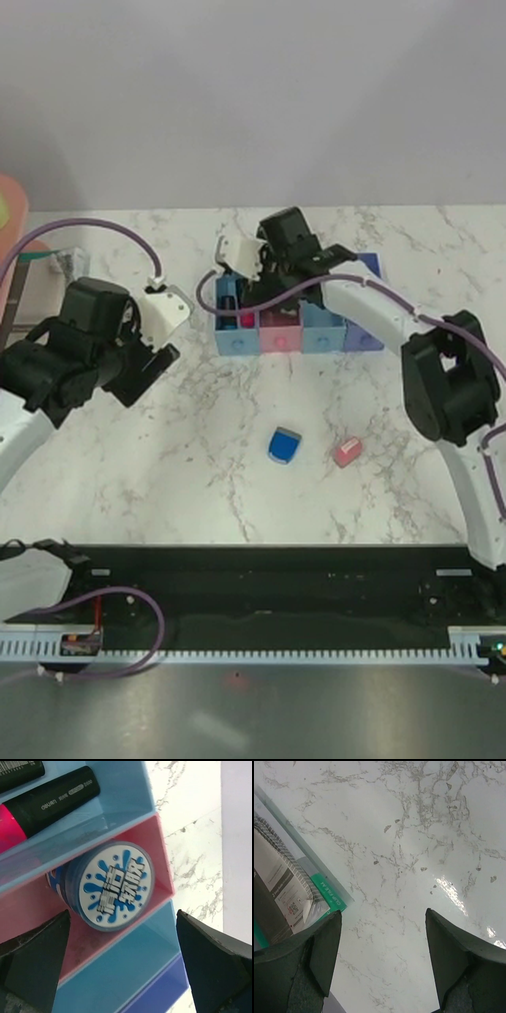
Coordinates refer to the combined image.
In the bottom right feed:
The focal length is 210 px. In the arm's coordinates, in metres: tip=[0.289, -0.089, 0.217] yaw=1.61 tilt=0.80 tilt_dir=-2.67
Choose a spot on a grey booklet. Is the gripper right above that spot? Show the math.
Grey booklet: pixel (256, 887)
Going straight down, the gripper lands at: (434, 879)
Gap right in the picture ≈ -0.354 m
Gap up in the picture ≈ -0.025 m
Picture right, in the arm's axes = (cos(yaw), sin(yaw)) = (cos(1.61), sin(1.61)) = (-0.039, 0.999)
Picture up, in the arm's axes = (-sin(yaw), cos(yaw)) = (-0.999, -0.039)
Move = gap right * picture right + gap up * picture up = -0.354 * (-0.039, 0.999) + (-0.025) * (-0.999, -0.039) = (0.039, -0.353) m
Target = tip + move = (0.289, -0.089) + (0.039, -0.353) = (0.328, -0.442) m
Length of the move = sqrt(0.039^2 + (-0.353)^2) = 0.355 m
Lined up (within 0.02 m)? 0.355 >= 0.02, so no
